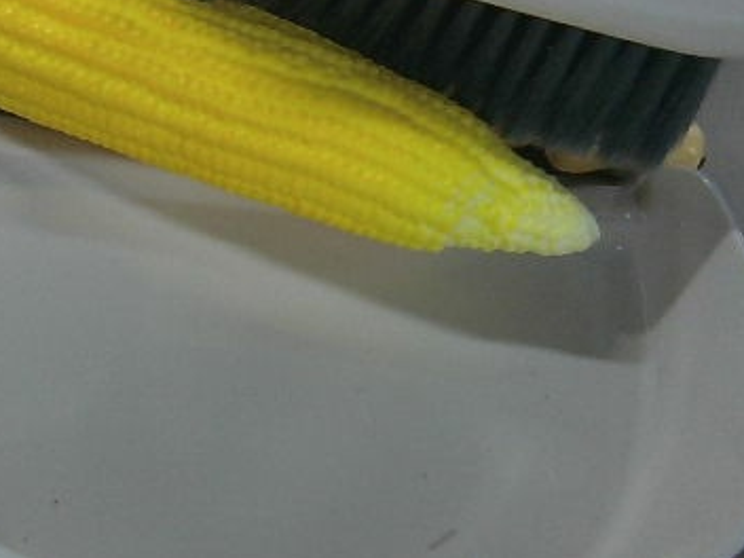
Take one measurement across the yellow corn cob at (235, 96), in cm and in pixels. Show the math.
True size: about 4.3 cm
Edge pixels: (205, 179), (265, 15)
Size in pixels = sqrt((265 - 205)^2 + (179 - 15)^2) = 175 px
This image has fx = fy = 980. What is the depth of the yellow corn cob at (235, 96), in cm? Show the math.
Distance = focal length * true size / size in pixels = 980 * 4.3 / 175 = 24.1 cm
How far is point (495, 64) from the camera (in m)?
0.240
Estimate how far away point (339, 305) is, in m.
0.270
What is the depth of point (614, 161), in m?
0.244
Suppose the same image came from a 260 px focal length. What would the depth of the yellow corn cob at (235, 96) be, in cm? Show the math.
Distance = focal length * true size / size in pixels = 260 * 4.3 / 175 = 6.4 cm
